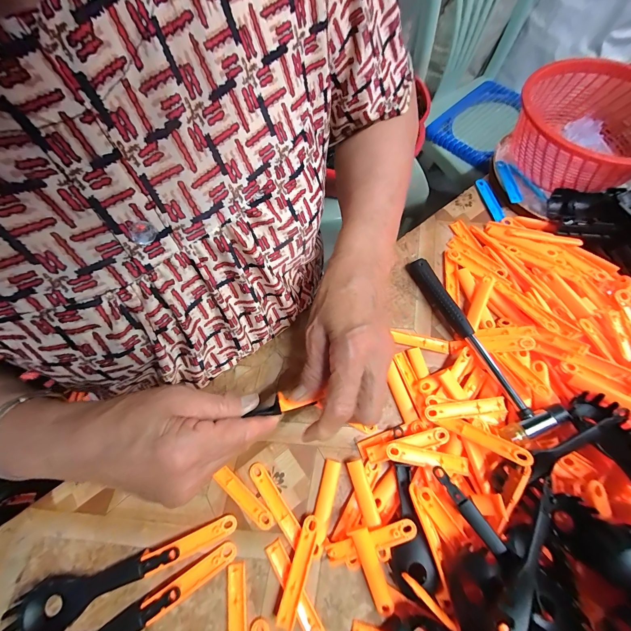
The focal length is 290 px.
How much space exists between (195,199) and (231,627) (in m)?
0.319

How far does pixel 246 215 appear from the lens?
196mm

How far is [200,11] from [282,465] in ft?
1.034

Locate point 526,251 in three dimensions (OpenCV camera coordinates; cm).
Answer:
(24.9, -7.6, 33.7)

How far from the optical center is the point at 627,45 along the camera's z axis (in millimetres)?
740

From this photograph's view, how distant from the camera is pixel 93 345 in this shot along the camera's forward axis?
18.4cm

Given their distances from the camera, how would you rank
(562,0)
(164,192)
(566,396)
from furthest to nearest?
(562,0) → (566,396) → (164,192)

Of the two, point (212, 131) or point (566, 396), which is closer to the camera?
point (212, 131)

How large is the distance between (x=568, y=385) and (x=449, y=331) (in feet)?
0.377

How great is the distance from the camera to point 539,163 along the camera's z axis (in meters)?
0.350

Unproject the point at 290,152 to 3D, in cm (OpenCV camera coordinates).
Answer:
(-1.7, -11.1, 19.5)

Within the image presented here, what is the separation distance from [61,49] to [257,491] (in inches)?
12.03

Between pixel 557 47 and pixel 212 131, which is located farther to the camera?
pixel 557 47

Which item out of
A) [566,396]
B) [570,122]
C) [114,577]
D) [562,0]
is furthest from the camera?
[562,0]

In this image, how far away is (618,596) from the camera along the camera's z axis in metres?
0.198

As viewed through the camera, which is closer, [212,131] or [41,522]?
[212,131]

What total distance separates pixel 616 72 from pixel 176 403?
24.13 inches

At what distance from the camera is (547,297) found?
0.309m

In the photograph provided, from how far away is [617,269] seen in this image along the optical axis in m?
0.307

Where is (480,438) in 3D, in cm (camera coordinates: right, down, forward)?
(14.5, 10.7, 25.1)

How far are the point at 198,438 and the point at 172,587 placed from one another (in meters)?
0.153

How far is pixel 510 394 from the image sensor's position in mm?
271

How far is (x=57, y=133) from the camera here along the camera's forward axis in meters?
0.121
